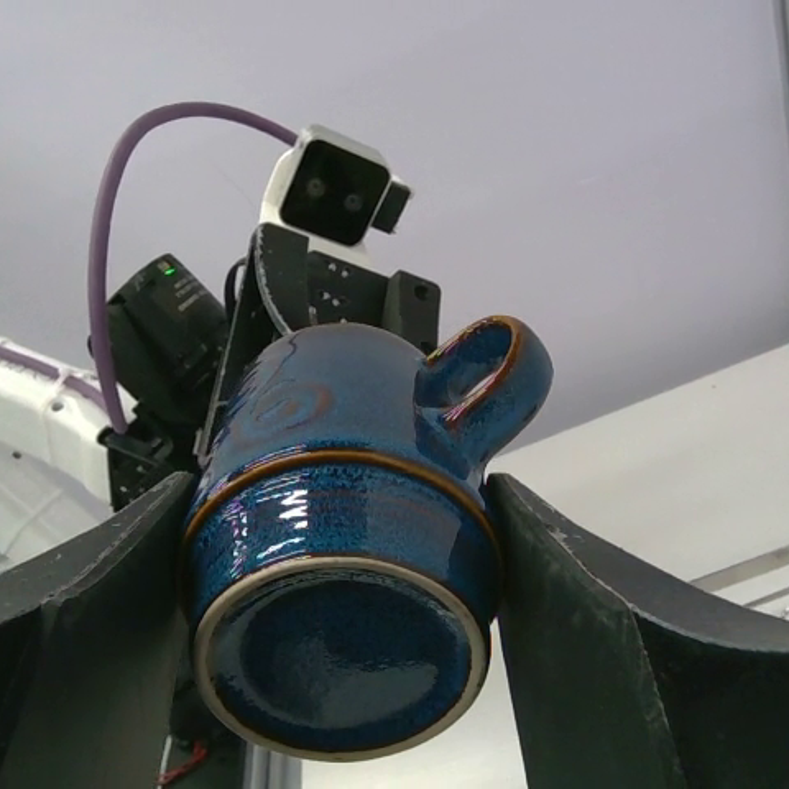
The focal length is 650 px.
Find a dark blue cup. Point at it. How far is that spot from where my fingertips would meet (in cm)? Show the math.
Where the fingertips would meet: at (345, 487), depth ≈ 14.9 cm
Dark blue cup: at (329, 526), depth ≈ 10.2 cm
Forward = object depth − fingertip depth = 10.2 − 14.9 = -4.7 cm
Right of the fingertips ≈ -0.1 cm
Down from the fingertips ≈ 0.0 cm
Total distance = √(forward² + right² + down²) = √((-4.7)² + (-0.1)² + 0.0²) = 4.7 cm
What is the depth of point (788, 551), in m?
0.49
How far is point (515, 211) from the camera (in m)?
0.71
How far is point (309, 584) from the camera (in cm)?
10.1
